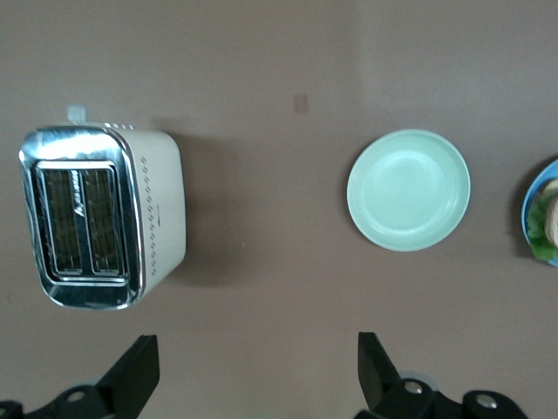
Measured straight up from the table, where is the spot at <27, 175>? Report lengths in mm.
182

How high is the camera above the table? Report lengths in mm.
585

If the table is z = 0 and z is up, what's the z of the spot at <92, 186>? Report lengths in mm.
176

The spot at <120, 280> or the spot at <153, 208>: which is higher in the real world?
spot at <120, 280>

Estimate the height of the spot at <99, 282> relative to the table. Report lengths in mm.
183

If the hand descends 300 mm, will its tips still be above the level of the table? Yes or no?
Yes.

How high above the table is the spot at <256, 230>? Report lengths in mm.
0

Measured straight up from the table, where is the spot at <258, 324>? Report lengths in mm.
0

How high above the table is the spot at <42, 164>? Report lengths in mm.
183

